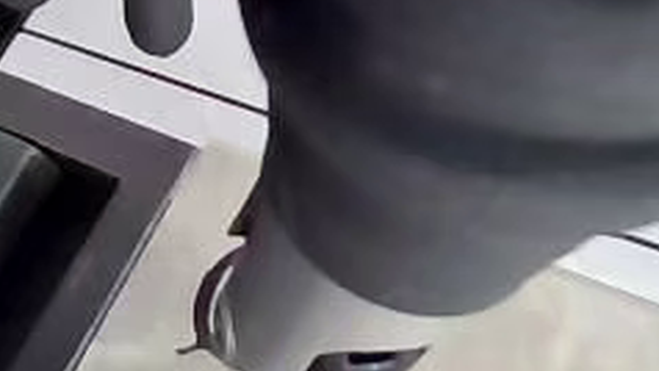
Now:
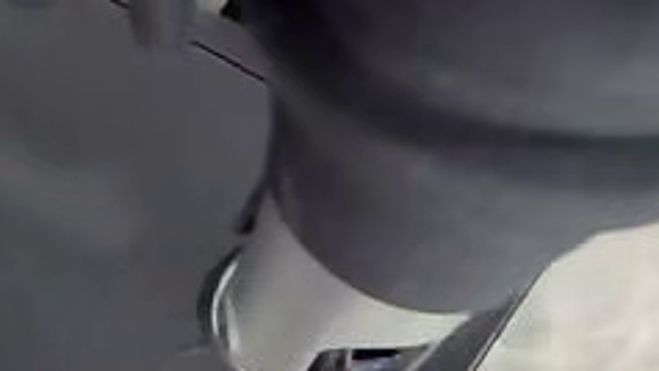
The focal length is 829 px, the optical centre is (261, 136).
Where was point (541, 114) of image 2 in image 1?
on the gripper
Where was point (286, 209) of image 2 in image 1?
on the gripper
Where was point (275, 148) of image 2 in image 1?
on the gripper
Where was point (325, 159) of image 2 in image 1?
on the gripper
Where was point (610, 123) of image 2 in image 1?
on the gripper
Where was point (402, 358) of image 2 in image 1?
on the gripper
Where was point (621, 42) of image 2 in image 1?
on the gripper
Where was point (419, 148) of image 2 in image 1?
on the gripper
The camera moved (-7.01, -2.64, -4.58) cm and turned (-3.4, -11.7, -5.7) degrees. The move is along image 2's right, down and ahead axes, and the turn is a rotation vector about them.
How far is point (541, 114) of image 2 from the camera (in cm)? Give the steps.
In image 1: it moves with the camera, so can't triangulate
Depth by eye ~ 7.3 cm
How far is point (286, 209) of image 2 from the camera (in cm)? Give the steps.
In image 1: it moves with the camera, so can't triangulate
Depth by eye ~ 9.8 cm
